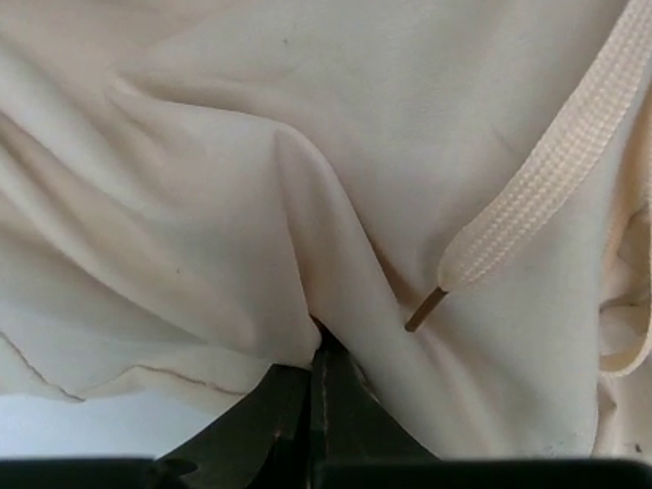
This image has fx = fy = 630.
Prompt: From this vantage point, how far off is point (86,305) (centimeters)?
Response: 14.5 cm

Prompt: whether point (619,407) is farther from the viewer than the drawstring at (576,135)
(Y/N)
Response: Y

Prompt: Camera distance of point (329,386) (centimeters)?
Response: 10.6 cm

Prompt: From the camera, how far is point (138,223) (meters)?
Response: 0.134 m

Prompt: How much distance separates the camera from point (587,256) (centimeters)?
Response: 11.8 cm

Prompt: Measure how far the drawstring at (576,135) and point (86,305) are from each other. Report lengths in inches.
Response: 4.4 in

